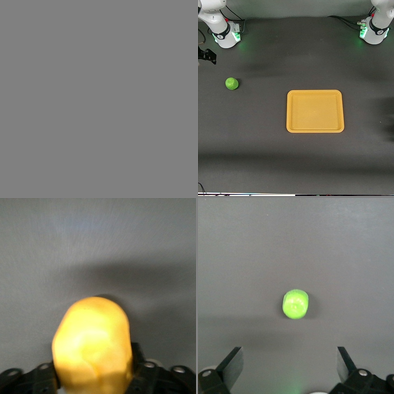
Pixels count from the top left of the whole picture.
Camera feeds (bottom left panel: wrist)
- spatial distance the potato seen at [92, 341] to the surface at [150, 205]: 11.5 cm
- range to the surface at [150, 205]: 12.5 cm
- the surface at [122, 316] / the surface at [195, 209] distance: 10.6 cm
